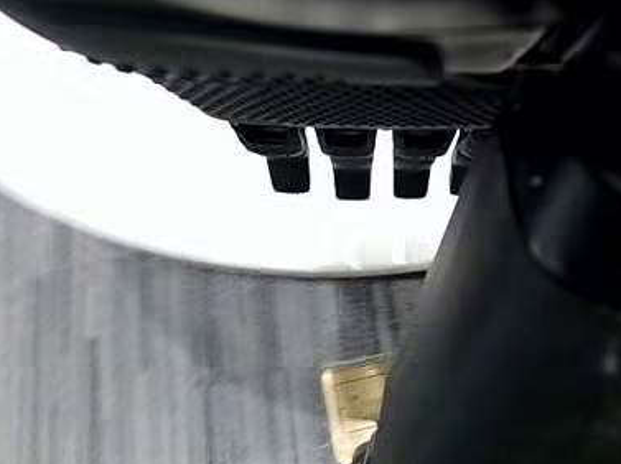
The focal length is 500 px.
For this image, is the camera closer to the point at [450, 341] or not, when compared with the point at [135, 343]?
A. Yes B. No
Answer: A. Yes
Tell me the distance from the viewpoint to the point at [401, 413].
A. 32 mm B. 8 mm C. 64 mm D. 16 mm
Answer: C. 64 mm
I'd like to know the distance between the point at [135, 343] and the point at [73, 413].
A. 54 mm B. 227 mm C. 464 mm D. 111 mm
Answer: D. 111 mm
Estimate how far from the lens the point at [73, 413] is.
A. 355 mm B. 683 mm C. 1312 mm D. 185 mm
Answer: B. 683 mm
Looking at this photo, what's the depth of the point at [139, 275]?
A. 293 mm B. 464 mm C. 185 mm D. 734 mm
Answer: D. 734 mm
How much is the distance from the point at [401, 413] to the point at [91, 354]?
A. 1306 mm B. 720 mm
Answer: B. 720 mm
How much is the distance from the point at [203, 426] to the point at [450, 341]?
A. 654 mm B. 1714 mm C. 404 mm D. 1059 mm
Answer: A. 654 mm
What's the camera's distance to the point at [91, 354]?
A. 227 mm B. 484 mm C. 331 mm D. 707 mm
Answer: D. 707 mm
